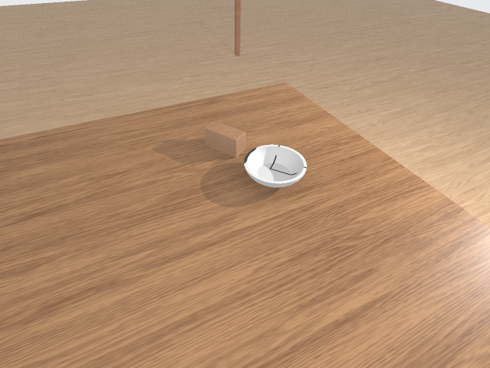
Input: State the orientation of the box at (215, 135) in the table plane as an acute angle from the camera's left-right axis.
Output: ~32°
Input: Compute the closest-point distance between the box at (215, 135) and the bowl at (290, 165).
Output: ~2.4 centimeters
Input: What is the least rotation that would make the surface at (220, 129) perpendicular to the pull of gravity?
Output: ~2°
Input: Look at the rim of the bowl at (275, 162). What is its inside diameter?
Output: ~7.4 centimeters
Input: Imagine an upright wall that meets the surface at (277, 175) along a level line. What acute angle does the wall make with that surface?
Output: ~90°
